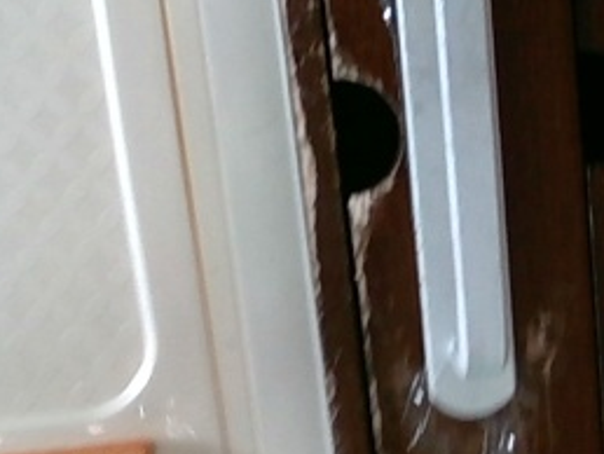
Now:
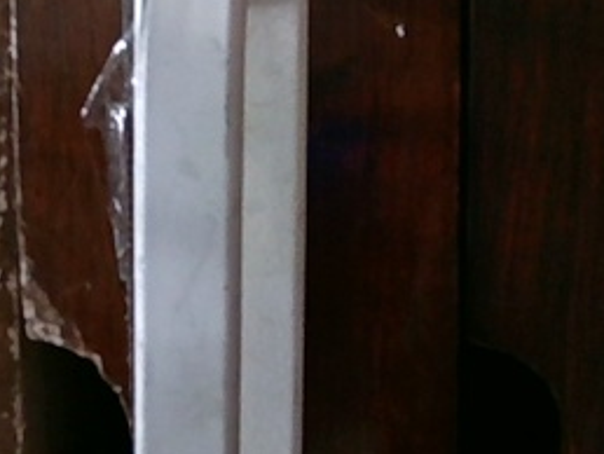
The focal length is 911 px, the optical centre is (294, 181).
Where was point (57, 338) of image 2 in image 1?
[353, 77]
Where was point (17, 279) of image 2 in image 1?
[326, 46]
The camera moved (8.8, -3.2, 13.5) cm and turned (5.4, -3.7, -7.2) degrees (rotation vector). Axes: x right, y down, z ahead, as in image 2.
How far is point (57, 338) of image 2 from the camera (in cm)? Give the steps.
Match in image 1: (353, 77)
Lens distortion: small
Corrected for the turn = (353, 77) rotated by (-5.4, 3.7, 7.2) degrees = (419, 175)
Disparity in x = 419 - 57 = 362 px
Pixels from centre = 419 - 294 = 125 px
Depth = (focal length * move right - pixels from centre * move ahead) / disparity = (911 * 8.8 - 125 * 13.5) / 362 = (8016.8 - 1687.5) / 362 = 6329.3 / 362 = 17.5 cm
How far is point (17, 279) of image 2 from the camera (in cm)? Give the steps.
Match in image 1: (326, 46)
Lens distortion: small
Corrected for the turn = (326, 46) rotated by (-5.4, 3.7, 7.2) degrees = (396, 141)
Disparity in x = 396 - 17 = 379 px
Pixels from centre = 396 - 294 = 102 px
Depth = (focal length * move right - pixels from centre * move ahead) / disparity = (911 * 8.8 - 102 * 13.5) / 379 = (8016.8 - 1377) / 379 = 6639.8 / 379 = 17.5 cm
